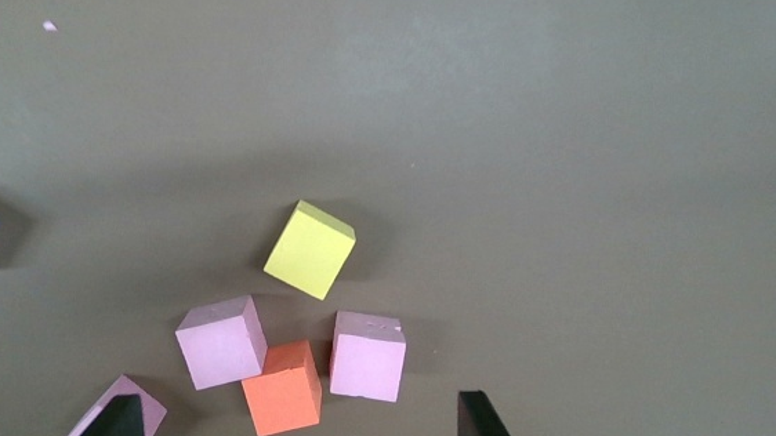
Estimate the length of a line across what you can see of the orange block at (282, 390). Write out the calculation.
Real size ≈ 7.6 cm
Edges: (272, 348), (292, 429)
Apparent size = √((292 − 272)² + (429 − 348)²) = 83 px
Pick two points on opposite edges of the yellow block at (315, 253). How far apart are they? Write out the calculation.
Real size ≈ 5.9 cm
Edges: (282, 235), (341, 267)
Apparent size = √((341 − 282)² + (267 − 235)²) = 67 px
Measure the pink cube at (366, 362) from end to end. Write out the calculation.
Real size ≈ 7.6 cm
Edges: (362, 396), (373, 315)
Apparent size = √((373 − 362)² + (396 − 315)²) = 82 px
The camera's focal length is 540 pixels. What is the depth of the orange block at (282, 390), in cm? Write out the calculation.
Depth = focal length × real size / apparent size = 540 × 7.6 / 83 = 49.4 cm
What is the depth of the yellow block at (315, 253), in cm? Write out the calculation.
Depth = focal length × real size / apparent size = 540 × 5.9 / 67 = 47.6 cm
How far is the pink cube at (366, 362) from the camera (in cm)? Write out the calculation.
Depth = focal length × real size / apparent size = 540 × 7.6 / 82 = 50.0 cm
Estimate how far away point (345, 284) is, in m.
0.53
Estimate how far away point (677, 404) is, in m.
0.55
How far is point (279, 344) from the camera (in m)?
0.54
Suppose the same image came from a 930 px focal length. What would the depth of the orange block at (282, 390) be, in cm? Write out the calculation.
Depth = focal length × real size / apparent size = 930 × 7.6 / 83 = 85.2 cm
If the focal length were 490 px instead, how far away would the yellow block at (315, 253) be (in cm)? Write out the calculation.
Depth = focal length × real size / apparent size = 490 × 5.9 / 67 = 43.1 cm
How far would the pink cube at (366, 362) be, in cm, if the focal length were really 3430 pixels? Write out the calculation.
Depth = focal length × real size / apparent size = 3430 × 7.6 / 82 = 317.9 cm
